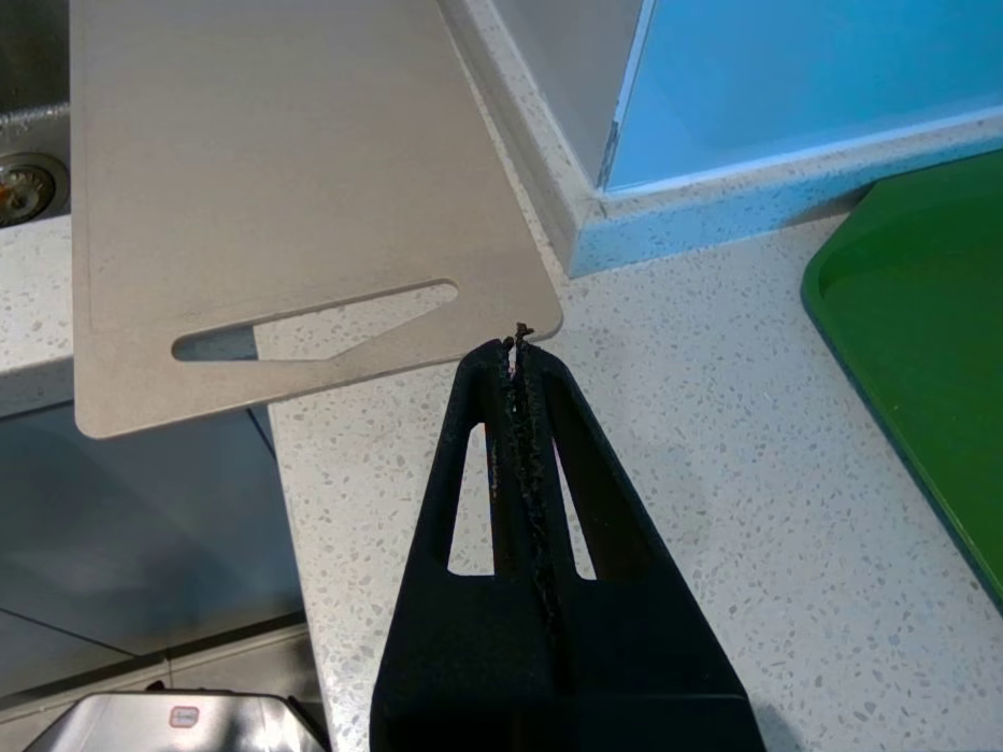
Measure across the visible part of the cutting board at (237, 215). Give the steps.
Actual size ≈ 25.3 cm
Endpoints: (73, 218), (519, 211)
Size in the image = √((519 − 73)² + (218 − 211)²) = 446 px
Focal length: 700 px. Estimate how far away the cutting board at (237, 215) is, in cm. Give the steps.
Depth = focal length × actual size / size in the image = 700 × 25.3 / 446 = 39.7 cm
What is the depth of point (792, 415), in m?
0.344
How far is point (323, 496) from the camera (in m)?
0.319
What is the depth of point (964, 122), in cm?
37.5
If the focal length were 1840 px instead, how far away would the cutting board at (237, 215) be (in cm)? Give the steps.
Depth = focal length × actual size / size in the image = 1840 × 25.3 / 446 = 104.4 cm
